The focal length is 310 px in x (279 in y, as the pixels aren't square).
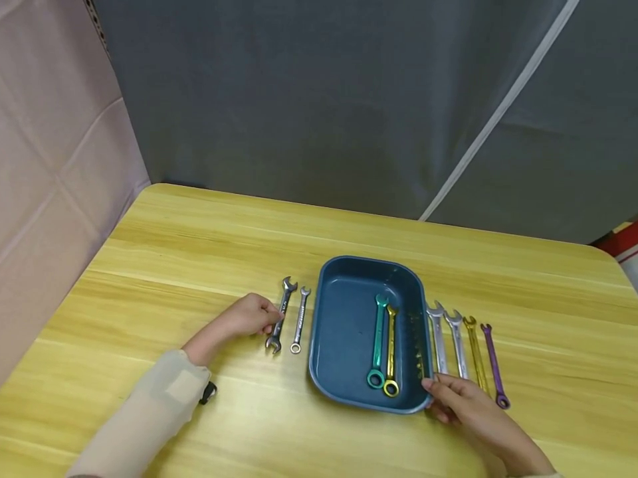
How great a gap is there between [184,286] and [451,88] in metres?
0.54

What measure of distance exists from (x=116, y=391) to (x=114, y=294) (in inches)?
6.63

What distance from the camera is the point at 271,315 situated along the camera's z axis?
460 millimetres

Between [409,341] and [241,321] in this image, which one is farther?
[409,341]

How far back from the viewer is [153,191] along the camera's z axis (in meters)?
0.64

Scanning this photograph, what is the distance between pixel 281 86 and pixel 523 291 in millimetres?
578

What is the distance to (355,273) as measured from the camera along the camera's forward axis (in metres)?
0.55

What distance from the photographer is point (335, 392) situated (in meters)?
0.45

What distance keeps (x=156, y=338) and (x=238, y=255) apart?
8.18 inches

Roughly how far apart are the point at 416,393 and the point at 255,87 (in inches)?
22.23

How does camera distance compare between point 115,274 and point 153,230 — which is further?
point 153,230

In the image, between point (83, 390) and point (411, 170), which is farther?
point (411, 170)

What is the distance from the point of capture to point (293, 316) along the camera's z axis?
512 mm

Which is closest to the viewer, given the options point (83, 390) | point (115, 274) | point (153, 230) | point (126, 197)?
point (83, 390)

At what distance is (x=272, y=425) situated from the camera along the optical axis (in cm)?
41.1

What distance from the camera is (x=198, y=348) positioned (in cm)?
36.8

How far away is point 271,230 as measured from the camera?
2.030ft

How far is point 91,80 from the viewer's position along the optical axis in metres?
0.51

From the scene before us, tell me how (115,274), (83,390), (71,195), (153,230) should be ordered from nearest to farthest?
(83,390), (71,195), (115,274), (153,230)

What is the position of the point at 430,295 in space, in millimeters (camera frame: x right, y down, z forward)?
(194, 112, 576)

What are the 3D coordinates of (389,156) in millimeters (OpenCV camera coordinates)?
(123, -162, 567)

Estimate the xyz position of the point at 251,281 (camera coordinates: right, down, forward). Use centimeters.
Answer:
(-12.0, 8.4, 54.4)

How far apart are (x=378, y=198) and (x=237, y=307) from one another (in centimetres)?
38.6
